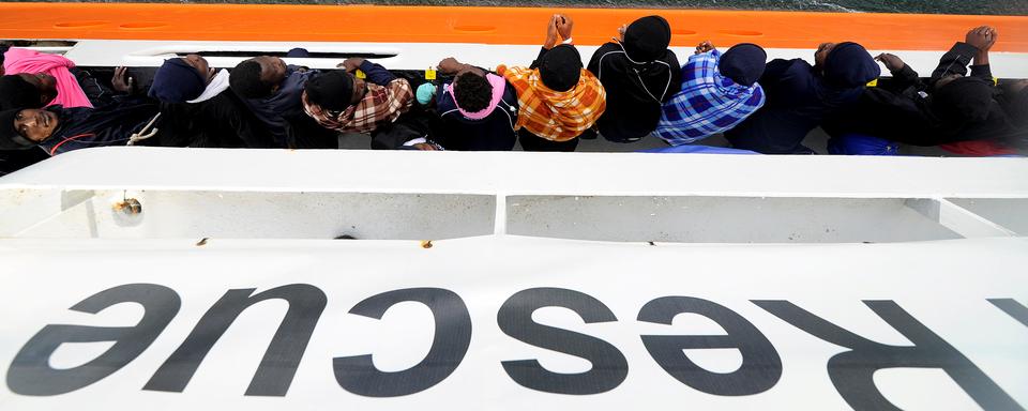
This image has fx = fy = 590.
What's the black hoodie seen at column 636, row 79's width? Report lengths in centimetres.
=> I'd say 44.8 centimetres.
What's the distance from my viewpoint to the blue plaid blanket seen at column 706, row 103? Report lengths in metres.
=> About 2.746 metres.
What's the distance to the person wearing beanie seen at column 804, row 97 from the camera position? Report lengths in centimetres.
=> I'd say 283.5 centimetres.
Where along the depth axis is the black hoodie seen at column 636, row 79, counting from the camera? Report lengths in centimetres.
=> The camera is 280.1 centimetres from the black hoodie seen at column 636, row 79.
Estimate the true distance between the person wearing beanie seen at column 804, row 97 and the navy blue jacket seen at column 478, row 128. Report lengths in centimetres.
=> Around 158.7 centimetres.
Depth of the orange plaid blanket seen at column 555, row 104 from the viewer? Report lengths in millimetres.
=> I'd say 2681 millimetres.
